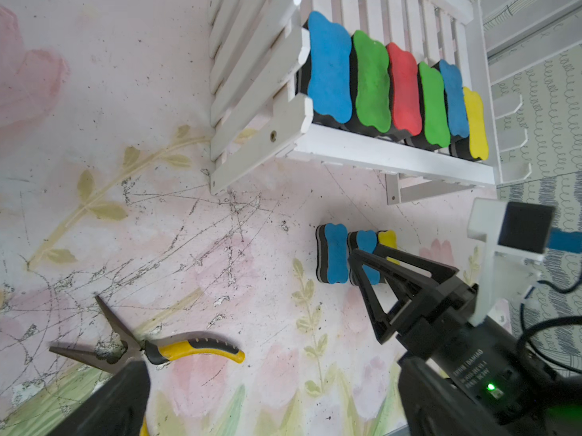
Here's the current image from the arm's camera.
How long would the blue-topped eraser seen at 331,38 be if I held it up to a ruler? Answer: roughly 6.6 cm
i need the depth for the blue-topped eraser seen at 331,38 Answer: roughly 18.6 cm
